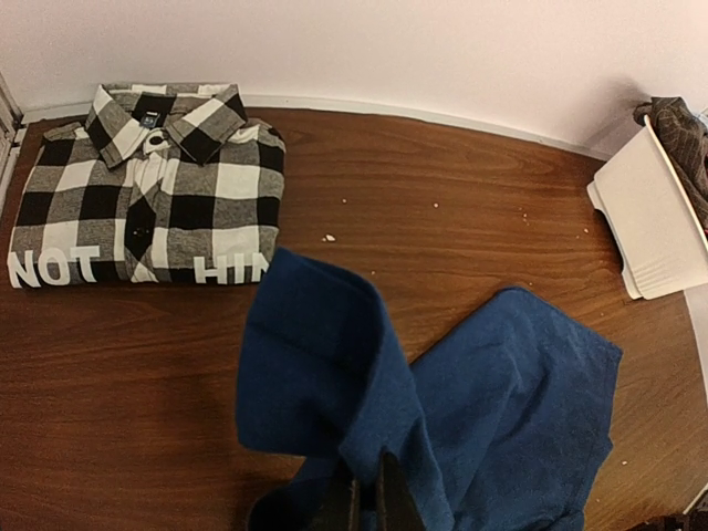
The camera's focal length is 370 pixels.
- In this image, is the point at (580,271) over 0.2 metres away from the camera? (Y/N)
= Y
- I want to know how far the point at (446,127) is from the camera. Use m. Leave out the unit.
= 0.485
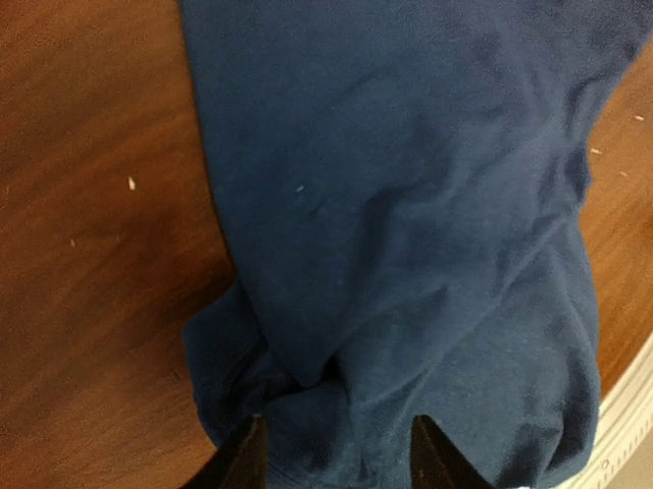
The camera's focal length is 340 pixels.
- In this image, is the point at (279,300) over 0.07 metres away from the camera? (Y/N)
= Y
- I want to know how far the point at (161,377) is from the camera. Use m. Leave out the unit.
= 0.132
